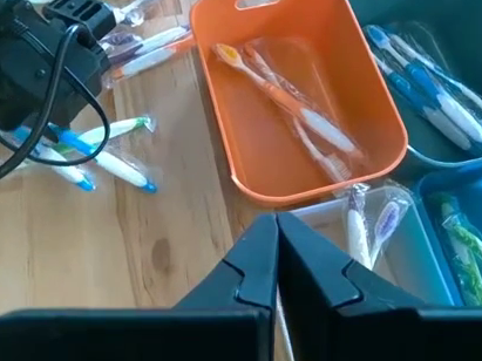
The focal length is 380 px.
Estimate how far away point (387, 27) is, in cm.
42.6
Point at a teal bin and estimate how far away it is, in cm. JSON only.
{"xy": [446, 9], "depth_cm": 40.6}
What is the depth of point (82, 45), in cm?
27.4
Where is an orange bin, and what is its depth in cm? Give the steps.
Pixel: (279, 177)
Edge pixels: (214, 108), (374, 64)
Span in the image = √((374 − 214)² + (108 − 64)²) = 166 px
Real span ≈ 15.4 cm
Depth = focal length × real span / span in the image = 380 × 15.4 / 166 = 35.3 cm
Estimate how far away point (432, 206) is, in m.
0.359
